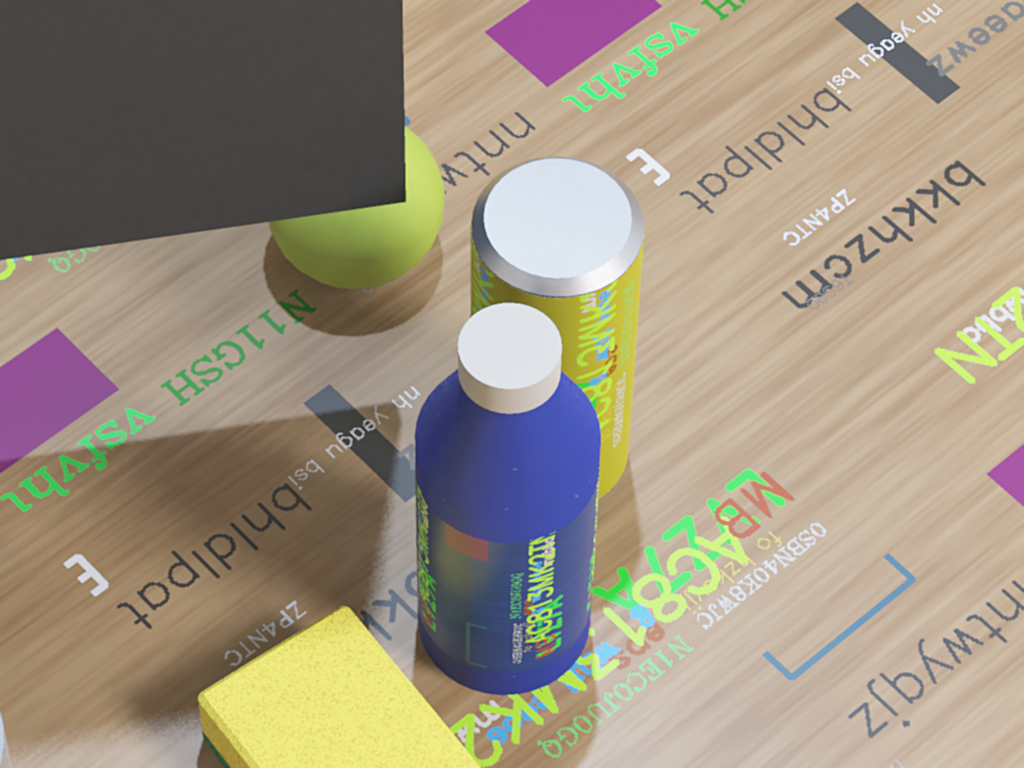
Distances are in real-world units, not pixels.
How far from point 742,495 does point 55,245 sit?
9.61 inches

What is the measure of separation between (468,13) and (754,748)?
314 millimetres

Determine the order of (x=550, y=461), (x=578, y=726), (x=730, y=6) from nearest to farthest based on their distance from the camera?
1. (x=550, y=461)
2. (x=578, y=726)
3. (x=730, y=6)

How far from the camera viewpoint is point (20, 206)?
3.825 feet

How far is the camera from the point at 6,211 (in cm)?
116.6

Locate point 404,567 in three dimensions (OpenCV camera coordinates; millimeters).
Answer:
(-35, 60, 1236)

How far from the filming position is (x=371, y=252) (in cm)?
126.1

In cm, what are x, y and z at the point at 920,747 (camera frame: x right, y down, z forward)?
(13.0, 11.6, 120.2)

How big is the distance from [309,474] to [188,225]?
0.11 meters

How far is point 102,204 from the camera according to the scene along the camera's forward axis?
3.847ft

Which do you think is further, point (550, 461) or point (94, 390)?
point (94, 390)

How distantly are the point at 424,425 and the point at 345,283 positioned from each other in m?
0.16

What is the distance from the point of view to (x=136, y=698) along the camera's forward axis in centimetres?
120.8

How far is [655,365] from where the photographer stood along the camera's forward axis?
4.205ft

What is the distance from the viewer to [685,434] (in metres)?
1.27

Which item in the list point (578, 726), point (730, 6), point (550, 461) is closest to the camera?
point (550, 461)

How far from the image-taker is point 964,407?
1.27 m

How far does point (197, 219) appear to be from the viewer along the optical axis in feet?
3.90

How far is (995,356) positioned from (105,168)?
1.056 ft

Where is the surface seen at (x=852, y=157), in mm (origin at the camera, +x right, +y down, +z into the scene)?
(120, -80, 1332)

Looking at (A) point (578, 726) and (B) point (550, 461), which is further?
(A) point (578, 726)

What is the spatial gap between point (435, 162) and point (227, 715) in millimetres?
217

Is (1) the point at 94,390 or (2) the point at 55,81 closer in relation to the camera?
(2) the point at 55,81
